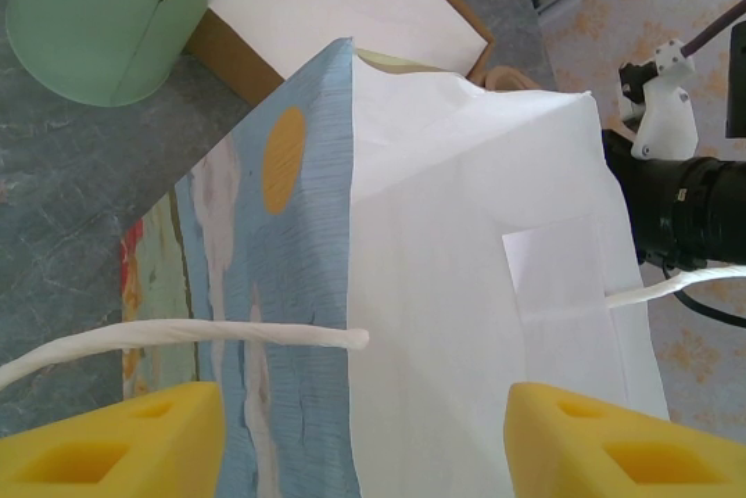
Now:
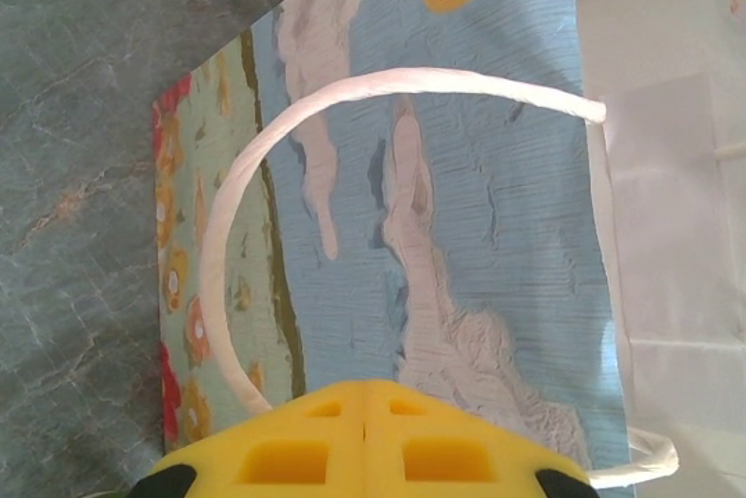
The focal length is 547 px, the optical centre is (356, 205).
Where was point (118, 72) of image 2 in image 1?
[123, 222]
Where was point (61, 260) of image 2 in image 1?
[63, 403]
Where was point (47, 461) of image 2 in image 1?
out of view
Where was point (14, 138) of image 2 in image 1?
[26, 292]
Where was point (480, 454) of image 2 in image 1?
on the gripper
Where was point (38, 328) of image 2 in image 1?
hidden
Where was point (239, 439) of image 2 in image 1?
on the gripper
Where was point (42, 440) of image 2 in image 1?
out of view
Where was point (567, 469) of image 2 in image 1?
on the gripper
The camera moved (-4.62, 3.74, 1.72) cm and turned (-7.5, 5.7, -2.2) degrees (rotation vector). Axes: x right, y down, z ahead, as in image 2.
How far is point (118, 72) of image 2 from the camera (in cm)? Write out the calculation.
Same point in image 1: (123, 222)
Lens distortion: small
Corrected for the turn = (123, 222) rotated by (7.5, -5.7, 2.2) degrees = (55, 139)
Shift in y = 139 - 72 = 67 px
Pixels from centre = 139 - 205 = -66 px
Depth = (focal length · move down - pixels from centre · move ahead) / shift = (547 · 3.74 - (-66) · 1.72) / 67 = (2045.78 - (-113.52)) / 67 = 2159.3 / 67 = 32.2 cm
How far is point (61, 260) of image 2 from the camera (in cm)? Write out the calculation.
Same point in image 1: (63, 403)
Lens distortion: small
Corrected for the turn = (63, 403) rotated by (7.5, -5.7, 2.2) degrees = (-5, 322)
Shift in x = -5 - 61 = -66 px
Pixels from centre = -5 - 356 = -361 px
Depth = (focal length · move right - pixels from centre · move ahead) / shift = (547 · (-4.62) - (-361) · 1.72) / (-66) = (-2527.14 - (-620.92)) / (-66) = -1906.22 / (-66) = 28.9 cm
